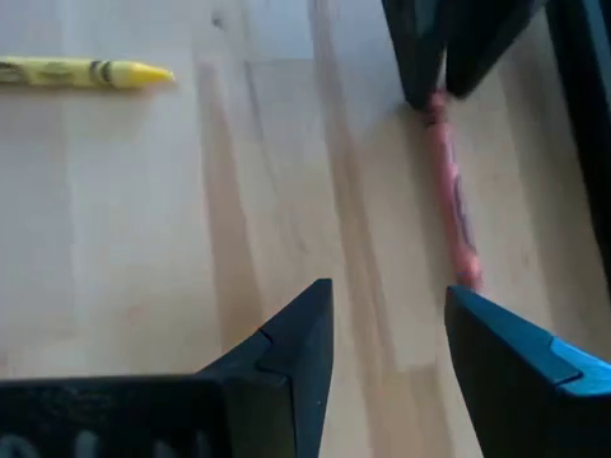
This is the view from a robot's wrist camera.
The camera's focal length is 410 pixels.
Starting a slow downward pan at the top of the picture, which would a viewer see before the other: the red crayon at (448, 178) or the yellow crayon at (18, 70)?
The yellow crayon
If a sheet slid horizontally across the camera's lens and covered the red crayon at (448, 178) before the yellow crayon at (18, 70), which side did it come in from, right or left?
Right
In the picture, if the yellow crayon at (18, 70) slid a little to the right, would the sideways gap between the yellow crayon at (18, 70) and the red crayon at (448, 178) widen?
No
